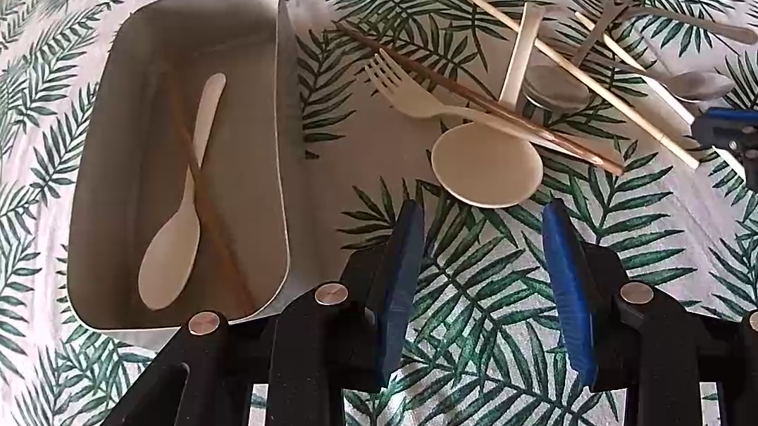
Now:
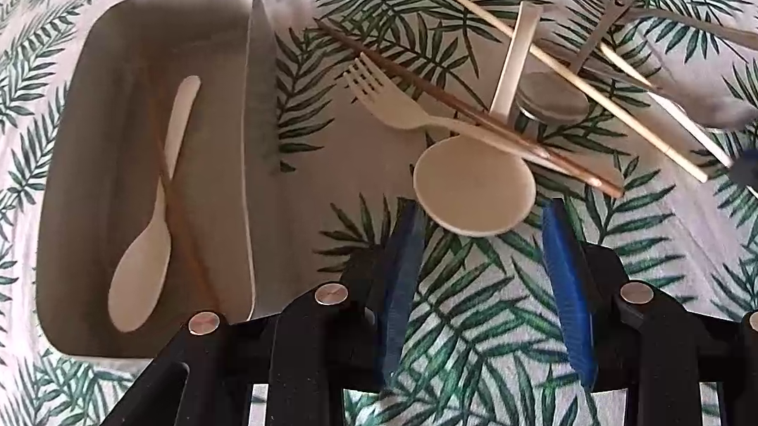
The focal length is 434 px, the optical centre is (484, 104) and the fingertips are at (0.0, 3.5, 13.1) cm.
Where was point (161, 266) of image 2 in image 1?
[190, 249]
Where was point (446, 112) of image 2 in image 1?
[459, 101]
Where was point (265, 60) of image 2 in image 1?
[287, 60]
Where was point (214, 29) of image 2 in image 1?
[233, 34]
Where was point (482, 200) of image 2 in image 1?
[494, 179]
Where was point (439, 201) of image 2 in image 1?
[455, 180]
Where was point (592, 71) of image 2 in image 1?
[593, 65]
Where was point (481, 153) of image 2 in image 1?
[492, 138]
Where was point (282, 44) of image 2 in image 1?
[302, 44]
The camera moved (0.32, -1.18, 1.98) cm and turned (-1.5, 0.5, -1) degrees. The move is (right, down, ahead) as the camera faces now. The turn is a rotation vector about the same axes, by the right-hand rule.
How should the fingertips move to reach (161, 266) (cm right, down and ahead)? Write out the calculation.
Same point in image 1: (190, 249)
Lens distortion: too large to triangulate
Depth ≈ 14.9 cm
Right of the camera ≈ -15.0 cm
Down from the camera ≈ 7.5 cm
From the fingertips = (right, down, depth) − fingertips = (-15.0, 7.5, 14.9) − (0.0, 3.5, 13.1) = (-15.0, 4.0, 1.8) cm
Between the fingers? no
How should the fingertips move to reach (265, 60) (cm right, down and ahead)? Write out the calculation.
Same point in image 1: (287, 60)
Lens distortion: too large to triangulate
Depth ≈ 21.4 cm
Right of the camera ≈ -11.9 cm
Down from the camera ≈ -2.4 cm
From the fingertips = (right, down, depth) − fingertips = (-11.9, -2.4, 21.4) − (0.0, 3.5, 13.1) = (-11.9, -5.9, 8.3) cm
Between the fingers? no
